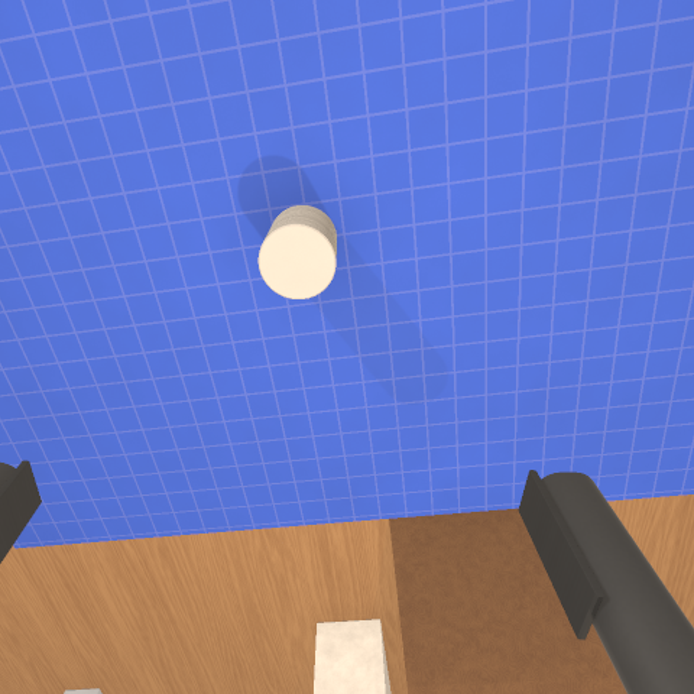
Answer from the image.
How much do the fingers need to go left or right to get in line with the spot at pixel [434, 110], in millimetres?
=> Around 67 millimetres right.
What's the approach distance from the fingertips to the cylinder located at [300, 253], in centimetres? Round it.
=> Approximately 17 centimetres.
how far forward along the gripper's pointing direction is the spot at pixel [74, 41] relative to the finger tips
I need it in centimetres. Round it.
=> About 22 centimetres, forward only.
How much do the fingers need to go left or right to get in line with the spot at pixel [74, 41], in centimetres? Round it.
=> Close to 12 centimetres left.
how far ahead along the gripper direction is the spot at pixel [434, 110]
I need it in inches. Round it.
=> Roughly 8 inches.
